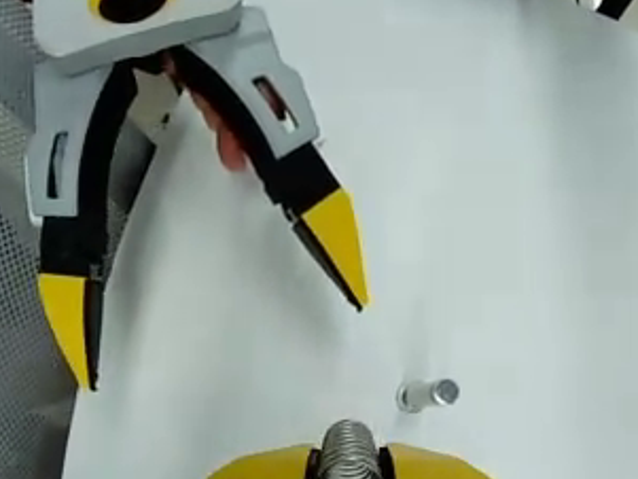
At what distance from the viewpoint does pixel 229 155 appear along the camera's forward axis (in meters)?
0.207

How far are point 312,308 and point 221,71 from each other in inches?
5.19

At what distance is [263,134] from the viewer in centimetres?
16.8

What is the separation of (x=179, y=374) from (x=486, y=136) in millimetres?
246

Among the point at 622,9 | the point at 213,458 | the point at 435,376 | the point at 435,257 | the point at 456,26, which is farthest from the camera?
the point at 622,9

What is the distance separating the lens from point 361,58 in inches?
12.27

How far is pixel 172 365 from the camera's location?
0.732 ft

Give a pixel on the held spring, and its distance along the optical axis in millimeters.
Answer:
(350, 471), 96 millimeters

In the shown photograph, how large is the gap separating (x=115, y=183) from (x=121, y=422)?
0.479 ft

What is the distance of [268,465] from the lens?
0.307 ft

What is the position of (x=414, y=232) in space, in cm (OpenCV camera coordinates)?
(5.6, -0.5, 25.8)

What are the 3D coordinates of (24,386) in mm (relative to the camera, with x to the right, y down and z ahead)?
(-191, 93, 233)

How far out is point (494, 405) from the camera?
8.63 inches

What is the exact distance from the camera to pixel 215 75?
0.164 metres

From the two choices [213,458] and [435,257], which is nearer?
[213,458]

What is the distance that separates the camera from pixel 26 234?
23.2 centimetres

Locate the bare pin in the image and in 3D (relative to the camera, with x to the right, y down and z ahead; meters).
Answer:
(427, 391), at (0.046, 0.064, 0.178)

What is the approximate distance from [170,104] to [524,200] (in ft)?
0.807

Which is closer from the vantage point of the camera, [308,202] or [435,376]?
[308,202]
